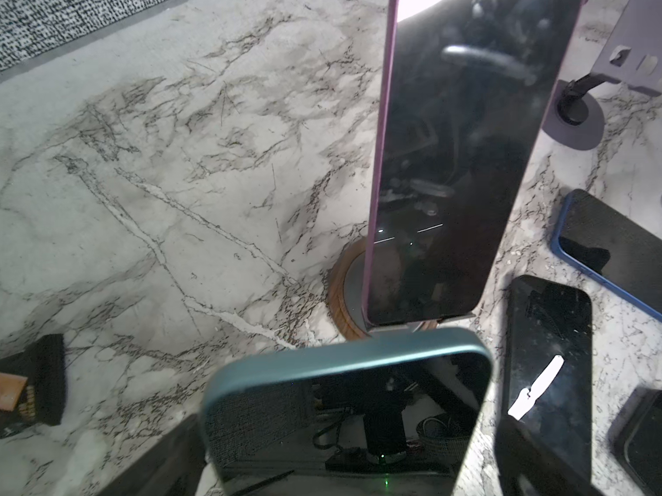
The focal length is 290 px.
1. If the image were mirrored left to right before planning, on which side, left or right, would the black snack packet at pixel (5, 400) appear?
right
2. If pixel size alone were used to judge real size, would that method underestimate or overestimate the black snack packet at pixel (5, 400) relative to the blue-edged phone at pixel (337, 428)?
underestimate
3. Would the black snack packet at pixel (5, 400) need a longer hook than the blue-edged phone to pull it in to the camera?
yes
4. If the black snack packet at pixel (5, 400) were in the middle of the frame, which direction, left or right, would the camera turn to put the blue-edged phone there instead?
right
